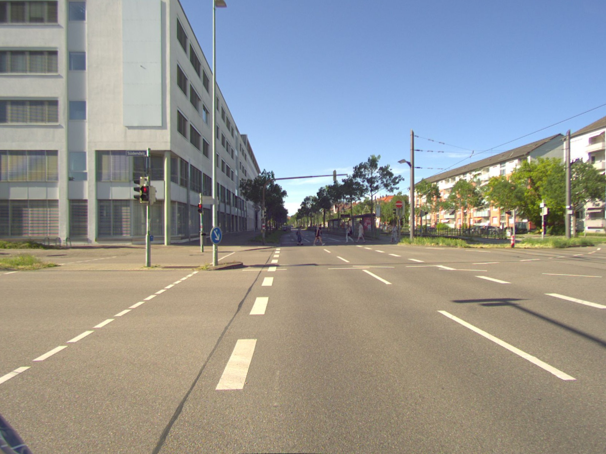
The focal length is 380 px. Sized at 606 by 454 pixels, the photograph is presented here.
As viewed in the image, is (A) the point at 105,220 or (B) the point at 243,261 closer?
(B) the point at 243,261

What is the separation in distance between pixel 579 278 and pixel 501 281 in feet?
7.80

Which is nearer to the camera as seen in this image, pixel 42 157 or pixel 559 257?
pixel 559 257

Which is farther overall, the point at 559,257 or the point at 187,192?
the point at 187,192

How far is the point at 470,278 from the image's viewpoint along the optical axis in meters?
10.8

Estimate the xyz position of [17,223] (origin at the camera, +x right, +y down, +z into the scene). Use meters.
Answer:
(-20.78, -0.25, 26.71)

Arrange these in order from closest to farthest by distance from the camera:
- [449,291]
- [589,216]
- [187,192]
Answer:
[449,291] < [187,192] < [589,216]

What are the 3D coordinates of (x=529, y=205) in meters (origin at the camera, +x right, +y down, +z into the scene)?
(35.10, -3.30, 60.21)

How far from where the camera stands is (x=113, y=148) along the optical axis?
2687 cm

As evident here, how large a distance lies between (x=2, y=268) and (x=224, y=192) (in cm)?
4213

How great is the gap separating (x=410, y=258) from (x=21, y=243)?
1053 inches

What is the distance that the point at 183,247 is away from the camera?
1079 inches

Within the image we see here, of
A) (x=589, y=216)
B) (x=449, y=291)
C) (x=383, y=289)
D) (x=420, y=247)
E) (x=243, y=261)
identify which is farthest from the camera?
(x=589, y=216)

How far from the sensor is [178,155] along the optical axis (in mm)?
29539

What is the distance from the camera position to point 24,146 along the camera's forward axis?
26.5 meters

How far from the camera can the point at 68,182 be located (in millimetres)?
26788

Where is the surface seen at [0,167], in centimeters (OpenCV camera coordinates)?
(-2199, -424, 2654)

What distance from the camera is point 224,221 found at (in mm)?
54035

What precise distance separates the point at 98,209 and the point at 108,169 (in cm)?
292

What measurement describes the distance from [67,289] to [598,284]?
1280cm

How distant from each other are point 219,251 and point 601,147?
56.6 meters

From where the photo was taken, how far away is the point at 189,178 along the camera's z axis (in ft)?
111

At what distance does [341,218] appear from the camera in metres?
64.6
